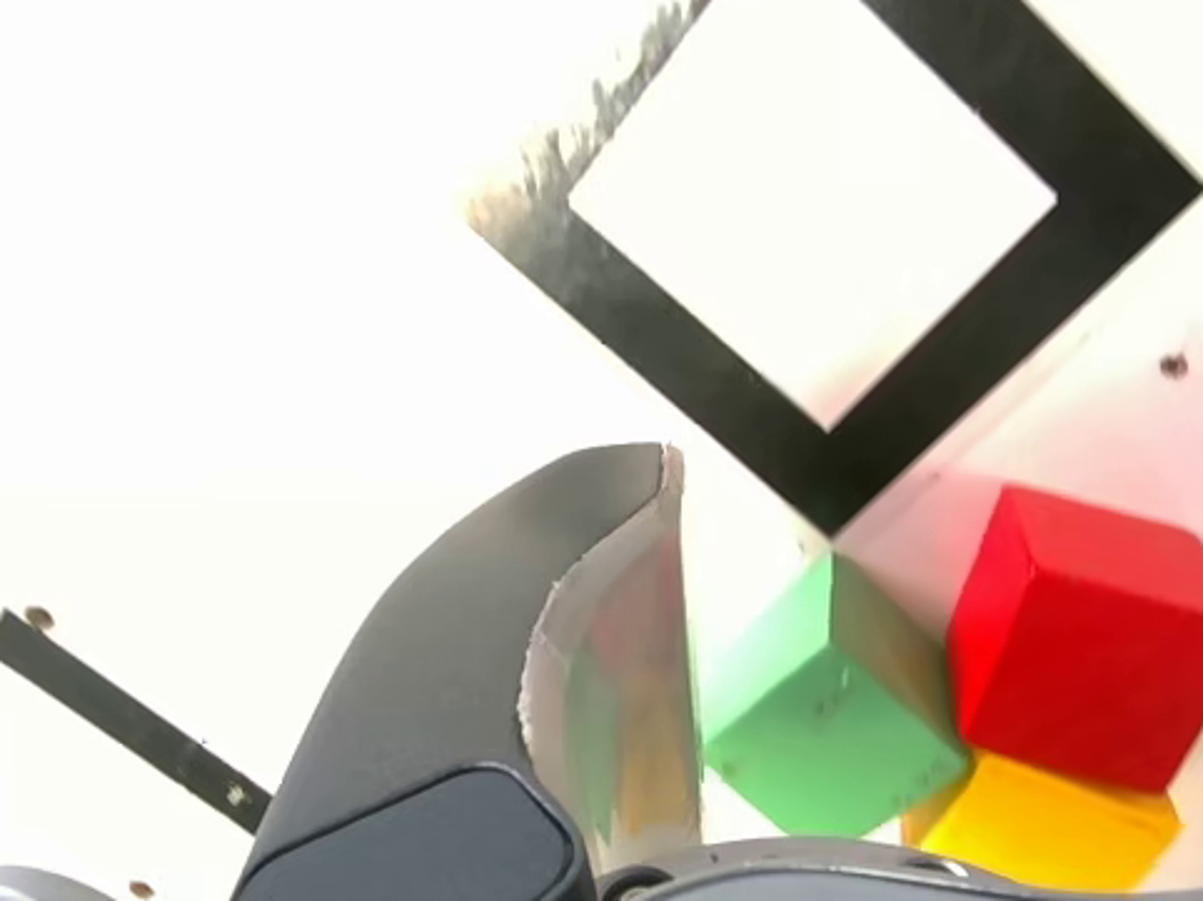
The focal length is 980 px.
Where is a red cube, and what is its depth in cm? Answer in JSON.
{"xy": [1099, 632], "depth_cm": 17.1}
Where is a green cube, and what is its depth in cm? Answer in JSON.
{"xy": [827, 725], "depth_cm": 18.9}
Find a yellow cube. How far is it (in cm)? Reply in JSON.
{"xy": [1034, 824], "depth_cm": 19.1}
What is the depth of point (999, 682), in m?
0.179
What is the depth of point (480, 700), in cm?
8.0
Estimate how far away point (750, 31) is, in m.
0.175
